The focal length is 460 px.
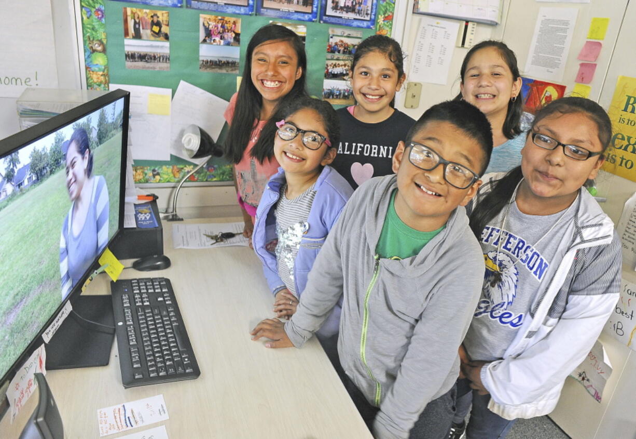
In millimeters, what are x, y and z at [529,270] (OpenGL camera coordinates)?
(541, -131, -1172)

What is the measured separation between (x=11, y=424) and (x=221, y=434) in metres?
0.36

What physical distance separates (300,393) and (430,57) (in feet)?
5.60

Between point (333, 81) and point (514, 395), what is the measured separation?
143cm

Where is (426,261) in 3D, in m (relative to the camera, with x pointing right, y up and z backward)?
(0.23, -0.09, -0.97)

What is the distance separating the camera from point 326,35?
196cm

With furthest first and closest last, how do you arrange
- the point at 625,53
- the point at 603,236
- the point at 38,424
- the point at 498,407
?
the point at 625,53
the point at 498,407
the point at 603,236
the point at 38,424

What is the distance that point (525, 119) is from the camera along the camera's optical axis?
5.82 feet

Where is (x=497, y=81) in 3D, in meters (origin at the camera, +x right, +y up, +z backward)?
(0.62, 0.47, -1.58)

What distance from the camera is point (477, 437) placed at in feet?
4.72

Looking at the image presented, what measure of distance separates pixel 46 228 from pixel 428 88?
1833mm

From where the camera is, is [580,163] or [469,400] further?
[469,400]

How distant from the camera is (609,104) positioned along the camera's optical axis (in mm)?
1777

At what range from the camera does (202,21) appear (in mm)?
1749

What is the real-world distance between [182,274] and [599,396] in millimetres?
1645

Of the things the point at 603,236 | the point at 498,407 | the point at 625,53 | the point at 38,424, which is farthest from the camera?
the point at 625,53

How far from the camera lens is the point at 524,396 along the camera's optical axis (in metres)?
1.22

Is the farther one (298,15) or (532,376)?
(298,15)

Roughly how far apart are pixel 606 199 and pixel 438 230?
118 centimetres

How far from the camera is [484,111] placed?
1598 mm

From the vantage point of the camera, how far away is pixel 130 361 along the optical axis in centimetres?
102

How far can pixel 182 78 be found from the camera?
1800mm

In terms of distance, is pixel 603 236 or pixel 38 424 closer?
pixel 38 424
